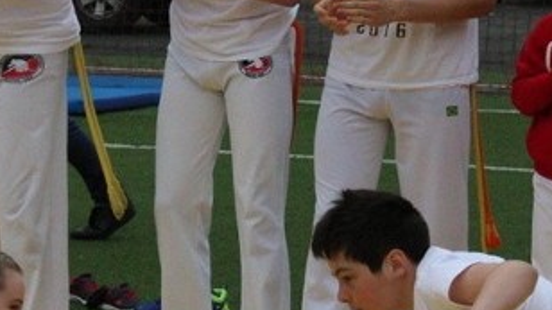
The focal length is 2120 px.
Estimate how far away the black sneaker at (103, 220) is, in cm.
943.8
